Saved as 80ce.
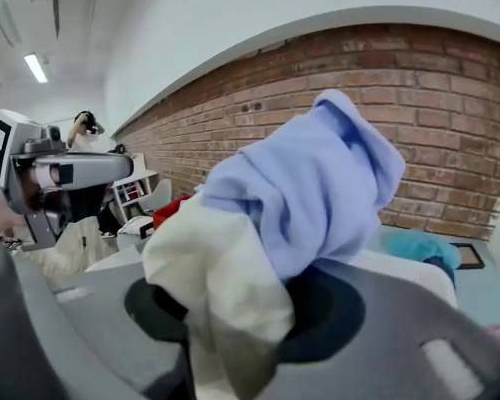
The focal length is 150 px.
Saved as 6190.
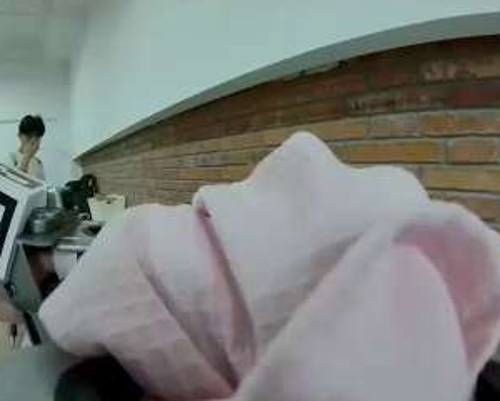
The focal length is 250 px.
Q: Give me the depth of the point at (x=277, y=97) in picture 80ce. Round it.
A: 20 inches
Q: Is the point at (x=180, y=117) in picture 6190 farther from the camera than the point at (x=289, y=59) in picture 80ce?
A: Yes
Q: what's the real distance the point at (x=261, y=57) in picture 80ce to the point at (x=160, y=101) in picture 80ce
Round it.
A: 40 inches
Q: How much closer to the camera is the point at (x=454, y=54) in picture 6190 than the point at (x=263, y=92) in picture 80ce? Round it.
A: 6 inches
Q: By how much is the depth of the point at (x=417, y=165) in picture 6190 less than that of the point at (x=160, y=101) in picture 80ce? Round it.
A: 21 inches
